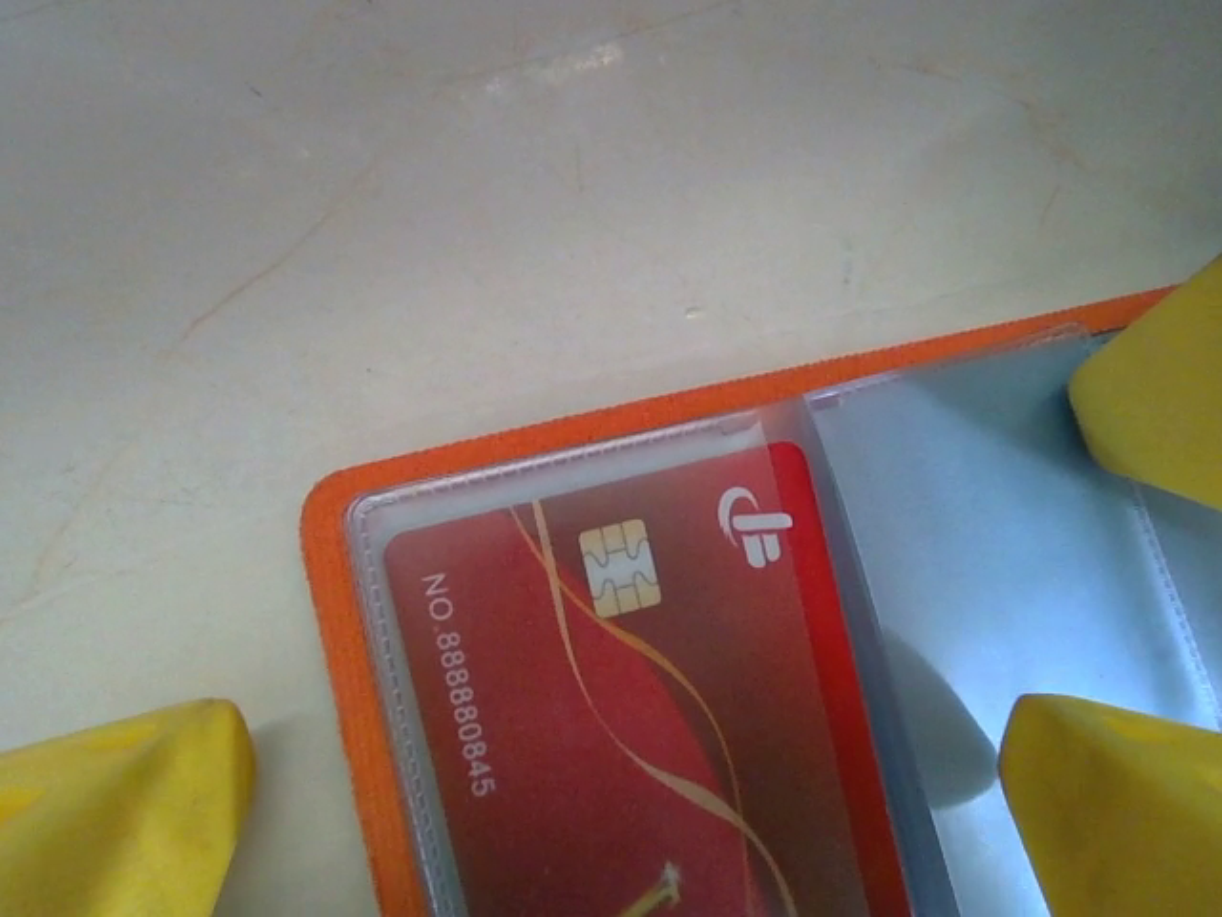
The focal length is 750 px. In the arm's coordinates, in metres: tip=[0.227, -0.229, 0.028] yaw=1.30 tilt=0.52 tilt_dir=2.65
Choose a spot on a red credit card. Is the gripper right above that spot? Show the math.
Red credit card: at (631, 707)
Spot straight below the gripper: (616, 718)
Gap right in the picture ≈ 0.002 m
Gap up in the picture ≈ 0.001 m
Picture right, in the arm's axes = (cos(yaw), sin(yaw)) = (cos(1.30), sin(1.30)) = (0.267, 0.964)
Picture up, in the arm's axes = (-sin(yaw), cos(yaw)) = (-0.964, 0.267)
Move = gap right * picture right + gap up * picture up = 0.002 * (0.267, 0.964) + 0.001 * (-0.964, 0.267) = (0.000, 0.002) m
Target = tip + move = (0.227, -0.229) + (0.000, 0.002) = (0.227, -0.227) m
Length of the move = sqrt(0.000^2 + 0.002^2) = 0.002 m
Lined up (within 0.02 m)? 0.002 < 0.02, so yes
